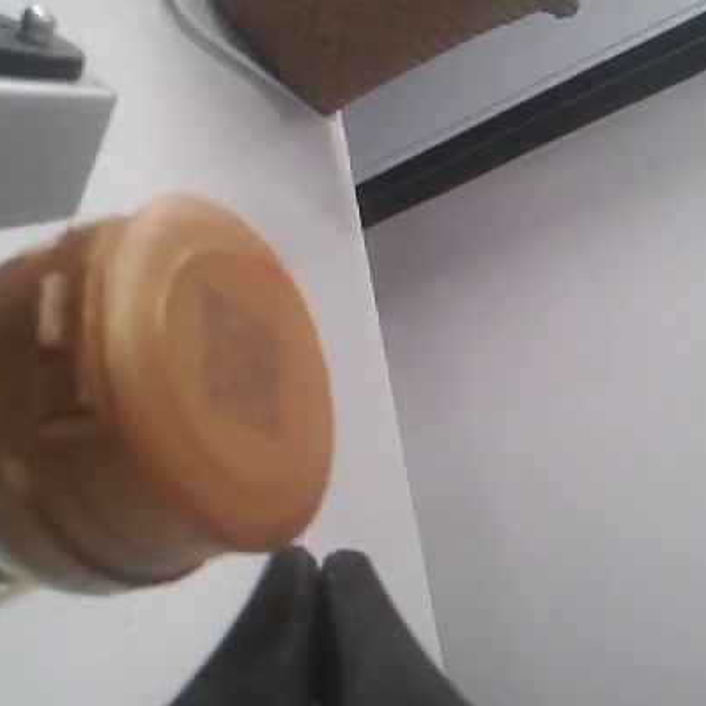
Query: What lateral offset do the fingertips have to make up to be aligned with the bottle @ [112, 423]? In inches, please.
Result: left: 0.7
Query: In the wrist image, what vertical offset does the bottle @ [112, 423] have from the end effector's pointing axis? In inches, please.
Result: up: 1.6
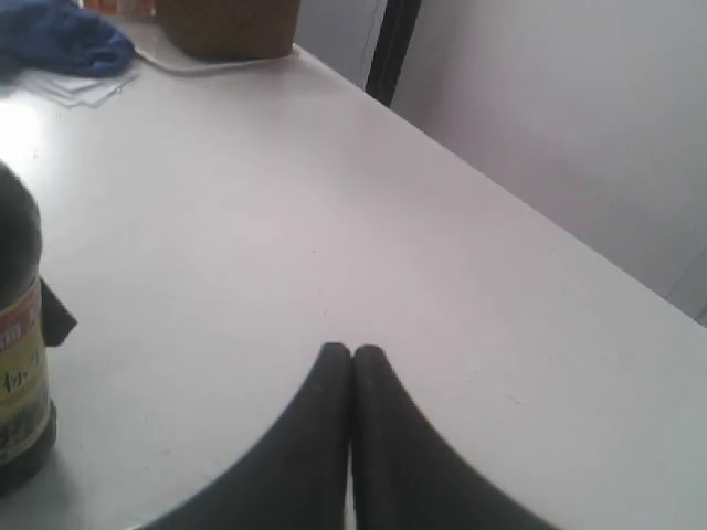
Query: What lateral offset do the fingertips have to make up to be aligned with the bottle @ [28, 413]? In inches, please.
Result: left: 5.6
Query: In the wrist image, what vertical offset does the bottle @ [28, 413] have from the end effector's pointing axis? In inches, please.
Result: down: 3.3
